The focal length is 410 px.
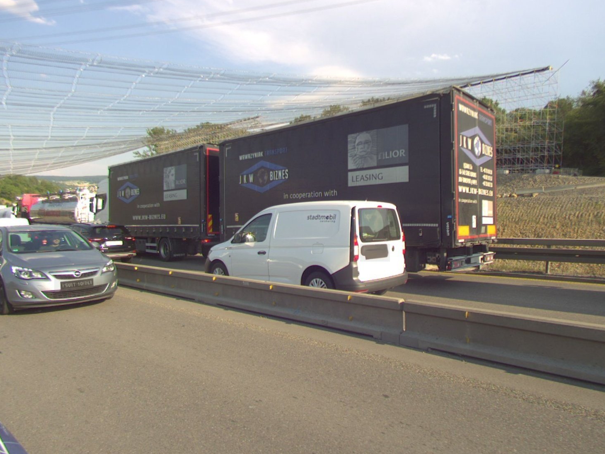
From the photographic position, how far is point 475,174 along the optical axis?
8.78 meters

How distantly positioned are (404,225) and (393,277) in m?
1.23

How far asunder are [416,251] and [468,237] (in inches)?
84.0

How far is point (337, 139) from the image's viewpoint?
9.92 m

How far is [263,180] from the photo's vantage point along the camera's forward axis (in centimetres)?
1178

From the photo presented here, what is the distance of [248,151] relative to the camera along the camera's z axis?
12.2 m

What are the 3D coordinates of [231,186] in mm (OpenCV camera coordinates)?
(-2175, -1214, 12782)

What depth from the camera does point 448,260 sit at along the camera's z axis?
27.9 feet

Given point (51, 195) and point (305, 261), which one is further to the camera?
point (51, 195)

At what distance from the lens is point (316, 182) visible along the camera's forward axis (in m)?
10.5

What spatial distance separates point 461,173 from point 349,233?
3.30 meters

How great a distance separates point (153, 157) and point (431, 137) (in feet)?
37.9

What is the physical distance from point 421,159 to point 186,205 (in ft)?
28.7

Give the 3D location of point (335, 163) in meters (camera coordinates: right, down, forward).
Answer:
(0.81, -1.50, 9.99)

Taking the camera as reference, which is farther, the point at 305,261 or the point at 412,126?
the point at 412,126

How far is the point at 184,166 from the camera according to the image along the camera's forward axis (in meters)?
14.5

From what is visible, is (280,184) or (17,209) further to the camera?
(17,209)

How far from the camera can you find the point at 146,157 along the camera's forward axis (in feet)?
54.3

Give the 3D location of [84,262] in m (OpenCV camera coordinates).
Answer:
(-4.44, 0.70, 8.64)

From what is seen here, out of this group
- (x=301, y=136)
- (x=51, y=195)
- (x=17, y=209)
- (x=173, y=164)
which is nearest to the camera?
(x=301, y=136)

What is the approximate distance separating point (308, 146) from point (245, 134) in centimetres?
253

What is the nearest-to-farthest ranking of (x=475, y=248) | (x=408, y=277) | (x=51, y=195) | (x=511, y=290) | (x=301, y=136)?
(x=408, y=277) → (x=511, y=290) → (x=475, y=248) → (x=301, y=136) → (x=51, y=195)

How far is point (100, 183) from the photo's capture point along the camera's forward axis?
20241 millimetres
